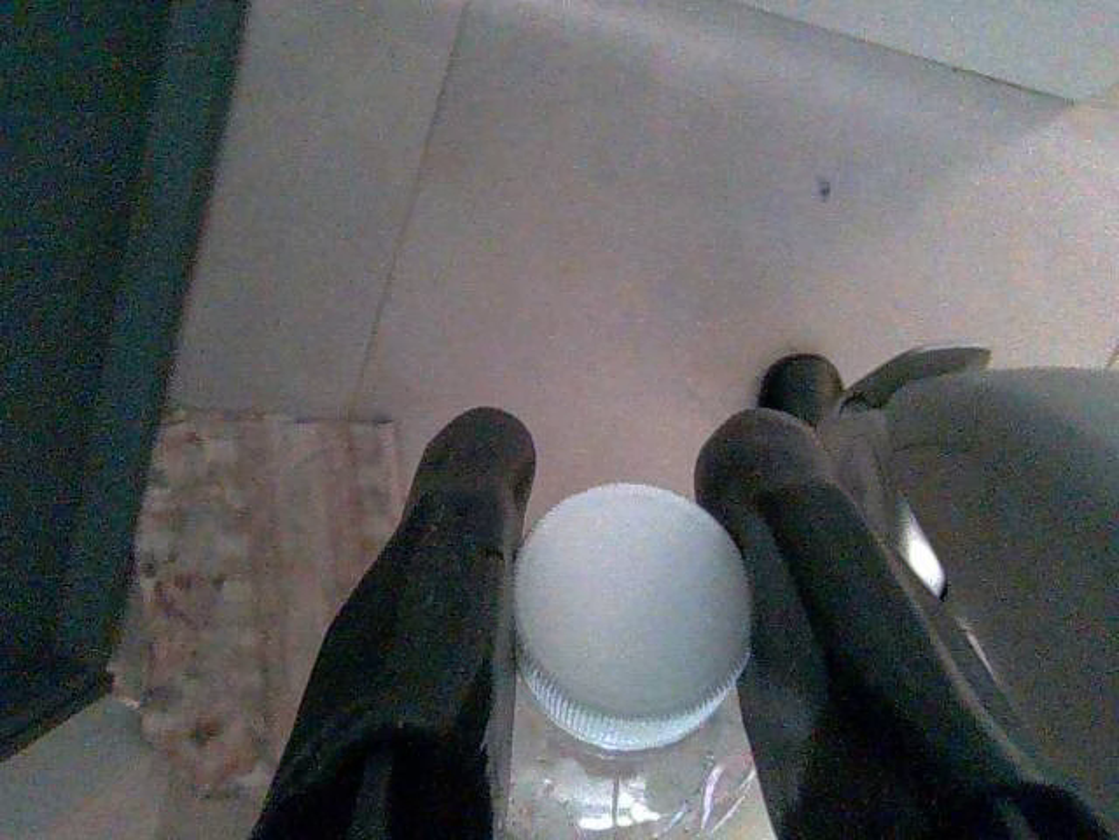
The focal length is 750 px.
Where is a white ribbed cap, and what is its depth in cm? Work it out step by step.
Pixel: (632, 599)
Endpoints: (632, 485), (632, 749)
Apparent size = 749 - 485 = 264 px
True size ≈ 2.8 cm
Depth = focal length × true size / apparent size = 750 × 2.8 / 264 = 8.0 cm
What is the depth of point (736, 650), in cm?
7.7
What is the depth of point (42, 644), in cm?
69.4
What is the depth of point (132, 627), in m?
0.711
